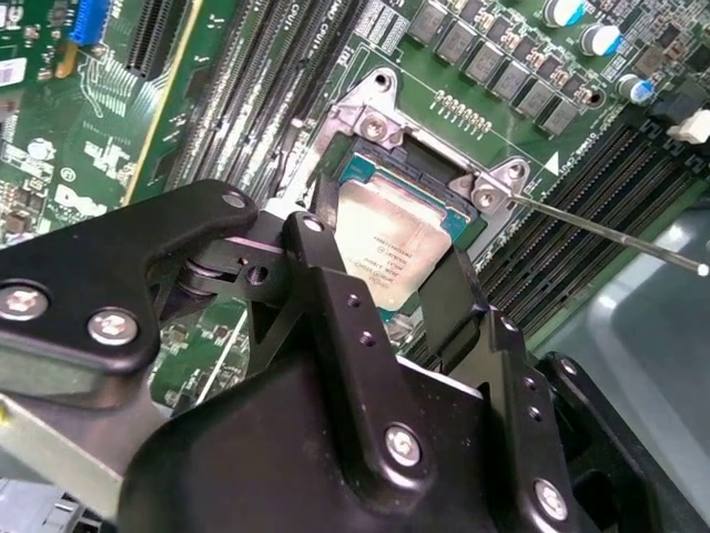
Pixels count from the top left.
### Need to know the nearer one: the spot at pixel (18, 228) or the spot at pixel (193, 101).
spot at pixel (193, 101)

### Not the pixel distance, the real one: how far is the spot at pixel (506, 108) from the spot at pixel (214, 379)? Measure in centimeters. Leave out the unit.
17.5

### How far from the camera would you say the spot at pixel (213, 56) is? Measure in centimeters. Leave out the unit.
13.3

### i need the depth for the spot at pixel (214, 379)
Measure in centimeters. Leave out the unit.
21.4

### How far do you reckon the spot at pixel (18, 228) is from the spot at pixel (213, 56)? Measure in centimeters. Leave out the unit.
10.8

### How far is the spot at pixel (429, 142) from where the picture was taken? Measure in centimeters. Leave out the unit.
14.5

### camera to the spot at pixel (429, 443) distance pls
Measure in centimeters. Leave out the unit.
6.7

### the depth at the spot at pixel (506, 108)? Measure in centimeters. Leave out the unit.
14.5

